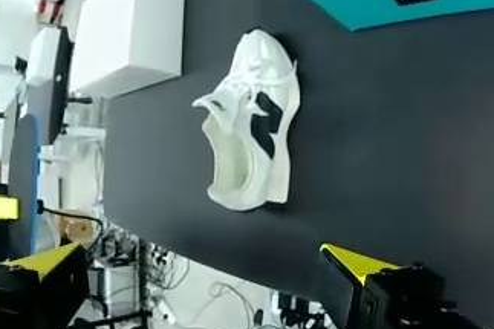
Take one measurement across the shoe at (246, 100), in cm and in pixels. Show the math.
Real span ~ 25.8 cm
Endpoints: (237, 45), (264, 202)
Apparent span = sqrt((264 - 237)**2 + (202 - 45)**2) = 159 px
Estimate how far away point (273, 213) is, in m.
0.514
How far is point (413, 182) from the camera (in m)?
0.347
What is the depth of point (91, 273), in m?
1.926
